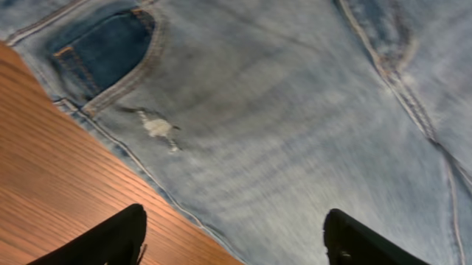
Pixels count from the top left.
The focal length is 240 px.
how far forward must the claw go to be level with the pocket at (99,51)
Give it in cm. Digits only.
11.0
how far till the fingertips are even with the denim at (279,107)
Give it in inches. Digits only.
4.4
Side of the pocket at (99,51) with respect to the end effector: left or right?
left
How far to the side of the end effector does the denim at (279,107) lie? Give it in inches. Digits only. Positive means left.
-1.4
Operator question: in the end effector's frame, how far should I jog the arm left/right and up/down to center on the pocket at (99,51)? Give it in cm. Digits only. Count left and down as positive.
[9.9, -5.0]
